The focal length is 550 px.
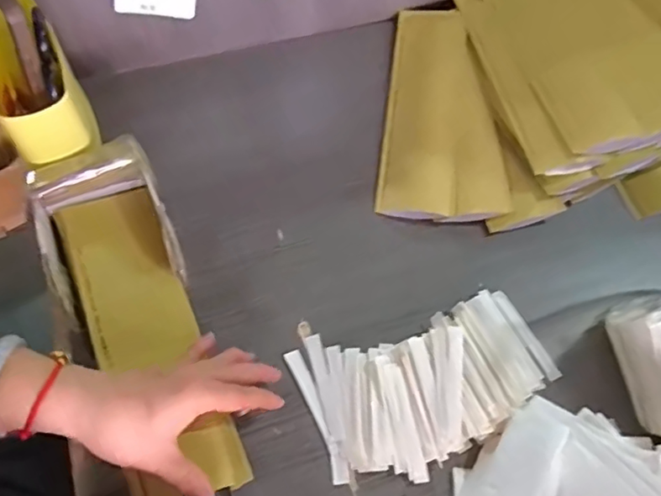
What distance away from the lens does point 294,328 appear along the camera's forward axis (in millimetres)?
494

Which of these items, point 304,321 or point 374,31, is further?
point 374,31

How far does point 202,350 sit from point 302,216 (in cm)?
16.9

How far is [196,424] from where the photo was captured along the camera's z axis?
0.423 meters

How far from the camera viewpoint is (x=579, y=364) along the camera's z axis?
499 mm

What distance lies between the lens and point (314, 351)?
1.598 ft

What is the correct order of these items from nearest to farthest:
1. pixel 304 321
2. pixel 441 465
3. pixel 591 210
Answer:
1. pixel 441 465
2. pixel 304 321
3. pixel 591 210

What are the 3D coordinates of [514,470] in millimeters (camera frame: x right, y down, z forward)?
(139, 168, 421)

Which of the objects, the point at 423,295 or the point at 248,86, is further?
the point at 248,86

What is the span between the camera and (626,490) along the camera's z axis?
0.387 m

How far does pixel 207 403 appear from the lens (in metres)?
0.387

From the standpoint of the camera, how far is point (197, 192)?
1.786ft

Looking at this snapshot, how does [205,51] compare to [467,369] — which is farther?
[205,51]

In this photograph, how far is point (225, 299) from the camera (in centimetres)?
50.0

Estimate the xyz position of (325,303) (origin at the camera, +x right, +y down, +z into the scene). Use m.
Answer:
(-0.005, 0.051, 0.508)

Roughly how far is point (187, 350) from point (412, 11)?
0.473 meters

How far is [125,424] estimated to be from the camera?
1.197 feet

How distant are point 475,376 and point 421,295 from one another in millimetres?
90

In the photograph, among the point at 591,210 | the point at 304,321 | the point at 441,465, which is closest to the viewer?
the point at 441,465

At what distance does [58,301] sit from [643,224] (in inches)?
21.76

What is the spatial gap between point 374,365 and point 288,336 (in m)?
0.079

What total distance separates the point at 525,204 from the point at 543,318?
11.1 cm

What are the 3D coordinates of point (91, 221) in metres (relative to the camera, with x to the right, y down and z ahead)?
(-0.226, -0.025, 0.523)
